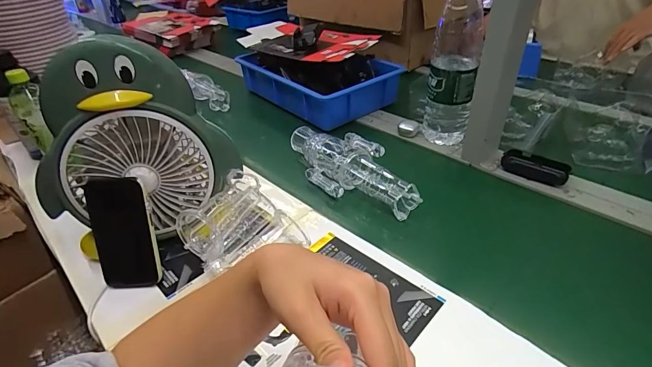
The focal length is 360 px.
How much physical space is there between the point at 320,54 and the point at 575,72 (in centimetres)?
69.6

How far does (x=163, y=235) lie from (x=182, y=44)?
3.685 feet

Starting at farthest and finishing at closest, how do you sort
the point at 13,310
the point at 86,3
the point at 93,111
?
the point at 86,3 → the point at 13,310 → the point at 93,111

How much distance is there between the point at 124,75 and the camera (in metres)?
0.43

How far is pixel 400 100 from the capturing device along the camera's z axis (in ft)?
3.06

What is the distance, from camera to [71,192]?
1.558ft

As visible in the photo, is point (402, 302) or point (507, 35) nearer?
point (402, 302)

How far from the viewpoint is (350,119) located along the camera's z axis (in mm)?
864

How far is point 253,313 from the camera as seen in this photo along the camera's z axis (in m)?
0.27

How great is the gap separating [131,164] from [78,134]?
68 millimetres

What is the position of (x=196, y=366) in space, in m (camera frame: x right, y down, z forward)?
(-0.104, 0.148, 0.288)

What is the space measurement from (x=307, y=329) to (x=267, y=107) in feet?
2.82

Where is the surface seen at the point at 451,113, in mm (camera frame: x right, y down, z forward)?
(262, -146, 746)

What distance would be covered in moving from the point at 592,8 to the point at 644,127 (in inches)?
19.17

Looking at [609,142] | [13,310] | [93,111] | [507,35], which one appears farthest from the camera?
[609,142]

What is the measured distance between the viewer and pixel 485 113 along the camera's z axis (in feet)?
2.16

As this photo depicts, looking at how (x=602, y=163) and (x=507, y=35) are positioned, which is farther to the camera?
(x=602, y=163)

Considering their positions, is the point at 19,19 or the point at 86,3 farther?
the point at 86,3

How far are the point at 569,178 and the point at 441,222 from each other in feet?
0.94

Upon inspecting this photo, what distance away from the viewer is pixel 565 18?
1.06m

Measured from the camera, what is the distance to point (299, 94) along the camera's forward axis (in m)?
0.81

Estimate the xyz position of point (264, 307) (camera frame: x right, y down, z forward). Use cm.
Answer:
(-4.6, 9.2, 26.7)

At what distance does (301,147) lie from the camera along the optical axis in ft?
2.42
